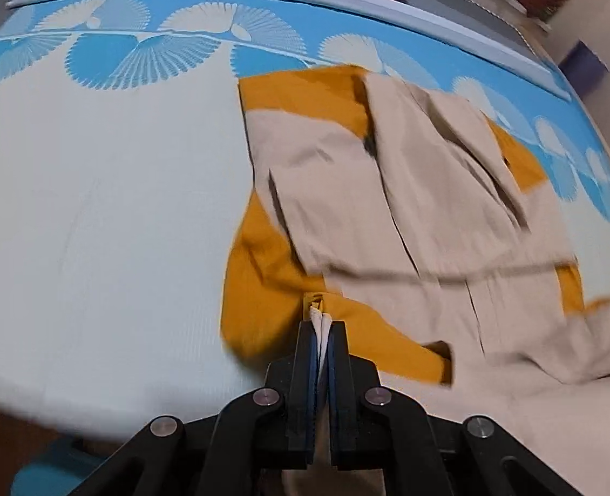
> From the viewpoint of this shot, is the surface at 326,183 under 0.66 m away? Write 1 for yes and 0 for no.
1
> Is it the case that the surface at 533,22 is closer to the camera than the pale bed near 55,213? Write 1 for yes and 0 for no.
0
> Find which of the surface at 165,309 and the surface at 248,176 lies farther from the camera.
The surface at 248,176
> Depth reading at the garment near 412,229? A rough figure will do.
Roughly 0.36 m
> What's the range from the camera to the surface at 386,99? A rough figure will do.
Roughly 0.43 m
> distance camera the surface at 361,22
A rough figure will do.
Roughly 0.64 m
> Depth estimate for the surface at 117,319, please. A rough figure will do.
Roughly 0.27 m
